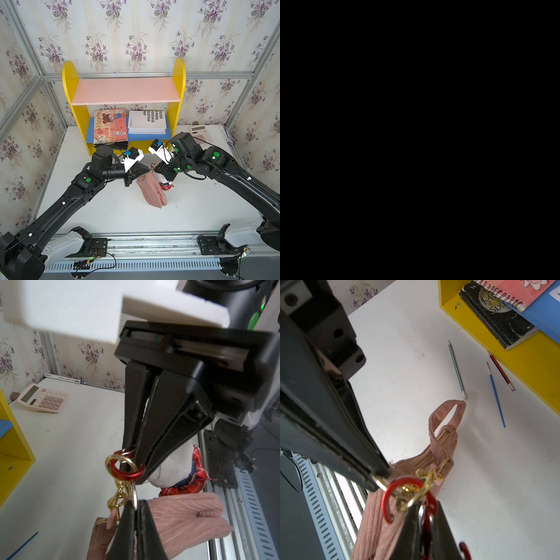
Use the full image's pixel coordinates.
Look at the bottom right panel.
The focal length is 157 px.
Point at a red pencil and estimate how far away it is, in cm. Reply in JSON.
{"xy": [501, 371], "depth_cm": 38.7}
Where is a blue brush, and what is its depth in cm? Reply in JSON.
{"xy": [496, 396], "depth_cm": 37.8}
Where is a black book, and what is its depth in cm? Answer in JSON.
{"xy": [497, 316], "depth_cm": 40.1}
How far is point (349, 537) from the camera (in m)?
0.355
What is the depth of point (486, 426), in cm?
36.7
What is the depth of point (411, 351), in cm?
45.3
